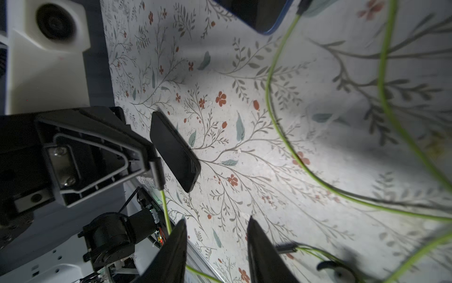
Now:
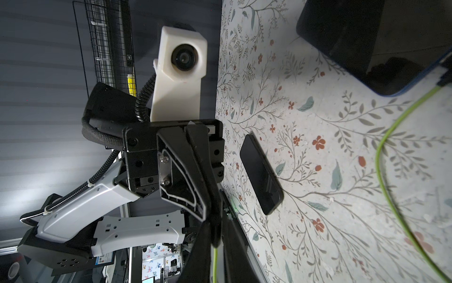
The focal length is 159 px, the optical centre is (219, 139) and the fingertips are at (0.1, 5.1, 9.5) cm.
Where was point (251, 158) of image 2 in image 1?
[162, 138]
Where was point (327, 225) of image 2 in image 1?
[239, 176]
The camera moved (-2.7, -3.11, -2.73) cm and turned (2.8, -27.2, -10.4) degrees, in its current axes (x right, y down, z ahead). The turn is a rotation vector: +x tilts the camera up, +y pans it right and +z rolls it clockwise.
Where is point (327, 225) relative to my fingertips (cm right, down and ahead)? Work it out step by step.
Match in image 1: (239, 176)
Lens distortion: small, but non-square pixels can throw off triangulation
Depth by eye ≈ 18.5 cm
Right of the camera ≈ 12.7 cm
Down from the camera ≈ 9.4 cm
From the fingertips = (right, down, depth) - fingertips = (12.7, 9.4, 18.5) - (0.1, 5.1, 9.5) = (12.6, 4.3, 9.0) cm
Would the fingertips close on that exact spot? no
